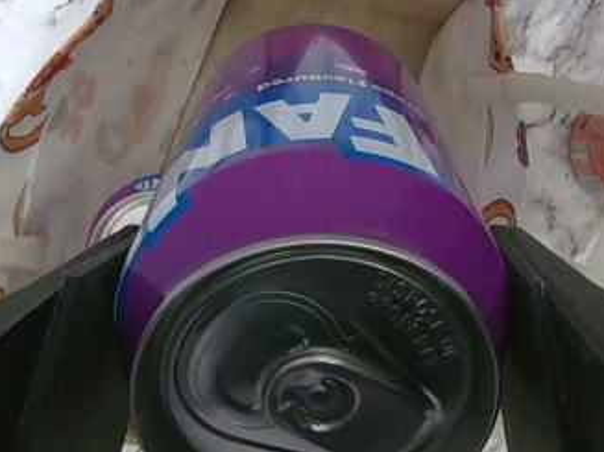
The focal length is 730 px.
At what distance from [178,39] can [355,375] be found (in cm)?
26.5

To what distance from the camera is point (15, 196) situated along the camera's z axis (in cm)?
26.4

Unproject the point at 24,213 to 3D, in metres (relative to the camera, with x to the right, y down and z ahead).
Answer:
(-0.099, -0.005, 0.267)

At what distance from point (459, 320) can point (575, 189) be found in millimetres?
307

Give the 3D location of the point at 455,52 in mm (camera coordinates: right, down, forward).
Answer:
(65, -73, 297)

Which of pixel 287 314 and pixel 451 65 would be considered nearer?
pixel 287 314

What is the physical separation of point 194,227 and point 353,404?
0.035 m

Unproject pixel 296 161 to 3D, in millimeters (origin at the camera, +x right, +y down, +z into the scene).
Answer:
(-1, -10, 113)

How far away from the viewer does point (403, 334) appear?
108 mm

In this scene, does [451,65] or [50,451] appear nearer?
[50,451]

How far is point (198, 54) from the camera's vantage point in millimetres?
376

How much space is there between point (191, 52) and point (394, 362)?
11.23 inches

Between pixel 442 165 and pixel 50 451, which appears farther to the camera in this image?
pixel 442 165

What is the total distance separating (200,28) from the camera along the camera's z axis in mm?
359

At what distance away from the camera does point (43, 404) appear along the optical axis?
92 mm

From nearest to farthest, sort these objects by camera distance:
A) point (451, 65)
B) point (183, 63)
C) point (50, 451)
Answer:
point (50, 451) → point (451, 65) → point (183, 63)

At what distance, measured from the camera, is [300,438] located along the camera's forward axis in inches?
4.56

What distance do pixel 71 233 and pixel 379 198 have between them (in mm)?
220

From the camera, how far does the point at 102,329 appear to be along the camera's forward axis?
0.372 feet

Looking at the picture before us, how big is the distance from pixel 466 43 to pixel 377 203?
0.638 ft

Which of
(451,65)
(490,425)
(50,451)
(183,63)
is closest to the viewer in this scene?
(50,451)

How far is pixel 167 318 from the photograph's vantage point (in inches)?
4.15

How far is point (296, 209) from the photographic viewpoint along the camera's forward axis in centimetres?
10.6
